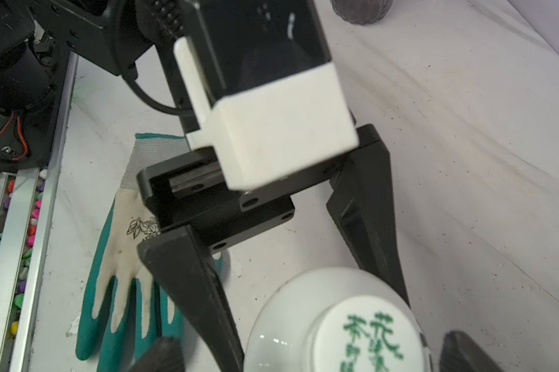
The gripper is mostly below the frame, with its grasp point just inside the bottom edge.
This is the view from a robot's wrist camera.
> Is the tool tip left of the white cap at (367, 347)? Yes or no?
Yes.
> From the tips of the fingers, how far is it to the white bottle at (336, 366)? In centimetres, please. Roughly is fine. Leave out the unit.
1
